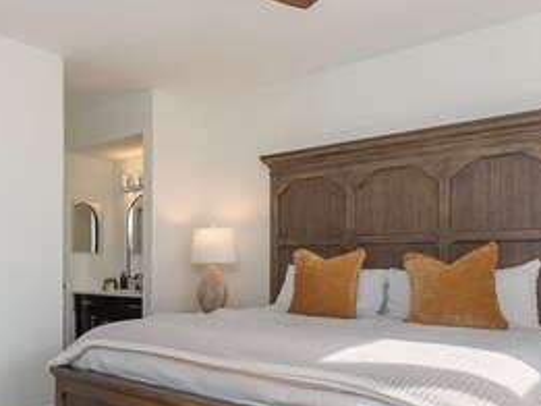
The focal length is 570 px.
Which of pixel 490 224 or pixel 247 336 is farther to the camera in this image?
pixel 490 224

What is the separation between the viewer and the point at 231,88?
494cm

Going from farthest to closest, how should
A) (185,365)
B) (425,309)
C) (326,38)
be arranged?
1. (326,38)
2. (425,309)
3. (185,365)

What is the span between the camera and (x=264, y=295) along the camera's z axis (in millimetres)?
4765

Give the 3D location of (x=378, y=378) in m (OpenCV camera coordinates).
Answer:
(0.33, 0.57, 1.87)

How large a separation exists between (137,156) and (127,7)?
9.00 feet

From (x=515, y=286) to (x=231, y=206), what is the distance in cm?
236

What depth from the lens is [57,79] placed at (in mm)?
3951

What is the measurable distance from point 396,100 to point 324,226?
100 centimetres

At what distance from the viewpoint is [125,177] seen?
5.90m

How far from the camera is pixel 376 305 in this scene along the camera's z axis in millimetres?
3687

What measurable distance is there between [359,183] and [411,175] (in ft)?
1.16

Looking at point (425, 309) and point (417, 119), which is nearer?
point (425, 309)

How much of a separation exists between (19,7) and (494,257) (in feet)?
9.84

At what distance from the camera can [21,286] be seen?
11.9ft

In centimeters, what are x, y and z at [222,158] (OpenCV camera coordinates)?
(-46, -38, 518)

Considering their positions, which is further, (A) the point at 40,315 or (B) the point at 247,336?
(A) the point at 40,315

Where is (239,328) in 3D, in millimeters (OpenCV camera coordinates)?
(-155, 589, 2637)

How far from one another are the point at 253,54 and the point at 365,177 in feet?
3.82

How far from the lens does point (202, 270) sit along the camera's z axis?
16.8ft

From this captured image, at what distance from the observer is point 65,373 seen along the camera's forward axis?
2.64 meters

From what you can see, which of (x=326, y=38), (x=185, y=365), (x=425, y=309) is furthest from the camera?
(x=326, y=38)

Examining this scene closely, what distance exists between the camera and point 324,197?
4452 millimetres
